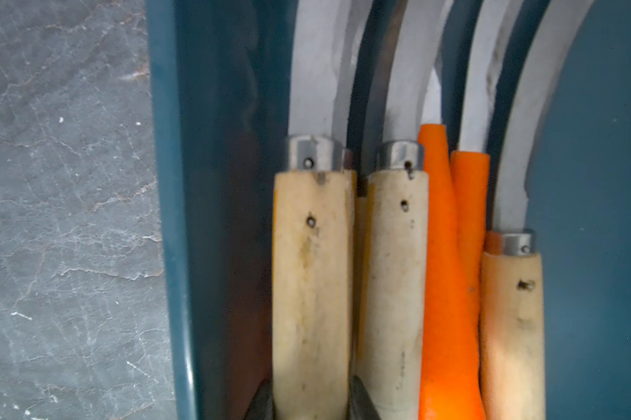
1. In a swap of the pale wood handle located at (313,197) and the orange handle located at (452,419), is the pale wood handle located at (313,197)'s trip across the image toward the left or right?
Right.
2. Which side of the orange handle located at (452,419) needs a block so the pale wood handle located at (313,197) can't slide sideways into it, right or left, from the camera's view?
Left.
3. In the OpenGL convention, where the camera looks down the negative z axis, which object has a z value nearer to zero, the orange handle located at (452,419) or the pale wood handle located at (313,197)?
The pale wood handle.
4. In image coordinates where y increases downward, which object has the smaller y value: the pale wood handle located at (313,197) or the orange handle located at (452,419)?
The pale wood handle.
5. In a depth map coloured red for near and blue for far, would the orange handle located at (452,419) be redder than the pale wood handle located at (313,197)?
No.
